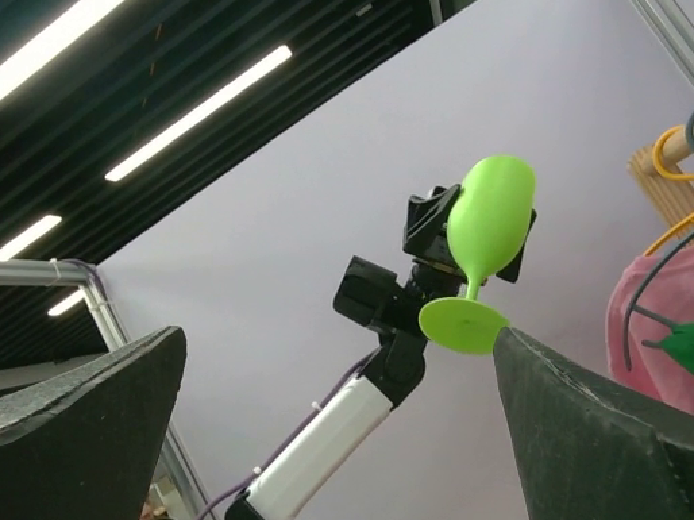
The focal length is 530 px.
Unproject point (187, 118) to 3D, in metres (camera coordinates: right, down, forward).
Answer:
(-0.812, -0.720, 2.701)

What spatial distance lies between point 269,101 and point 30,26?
4.580ft

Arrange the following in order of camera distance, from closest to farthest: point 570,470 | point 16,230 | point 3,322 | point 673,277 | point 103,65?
point 570,470, point 673,277, point 103,65, point 16,230, point 3,322

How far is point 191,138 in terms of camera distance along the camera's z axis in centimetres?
295.7

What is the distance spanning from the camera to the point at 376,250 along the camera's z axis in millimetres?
855

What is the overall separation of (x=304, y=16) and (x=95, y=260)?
2183 millimetres

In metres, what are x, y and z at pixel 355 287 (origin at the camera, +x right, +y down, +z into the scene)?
(0.010, 0.031, 0.601)

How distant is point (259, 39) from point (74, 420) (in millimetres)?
2646

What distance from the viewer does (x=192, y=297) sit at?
935 millimetres

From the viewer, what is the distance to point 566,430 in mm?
98

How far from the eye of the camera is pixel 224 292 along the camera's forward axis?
919 millimetres

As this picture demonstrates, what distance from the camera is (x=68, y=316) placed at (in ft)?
13.304

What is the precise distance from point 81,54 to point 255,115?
3.939 feet

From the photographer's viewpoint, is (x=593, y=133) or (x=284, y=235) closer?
(x=593, y=133)

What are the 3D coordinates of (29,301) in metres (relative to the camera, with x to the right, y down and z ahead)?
(-2.179, 0.289, 3.624)

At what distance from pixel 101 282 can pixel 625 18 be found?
98.3cm

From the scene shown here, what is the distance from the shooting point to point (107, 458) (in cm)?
10.6

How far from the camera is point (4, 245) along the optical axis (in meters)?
2.891

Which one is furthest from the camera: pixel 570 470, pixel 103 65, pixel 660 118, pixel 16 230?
pixel 16 230

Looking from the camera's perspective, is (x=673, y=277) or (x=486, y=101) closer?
(x=673, y=277)

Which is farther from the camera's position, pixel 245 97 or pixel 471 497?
pixel 245 97

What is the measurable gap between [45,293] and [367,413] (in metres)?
3.711

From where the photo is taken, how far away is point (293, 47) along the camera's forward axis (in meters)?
2.707
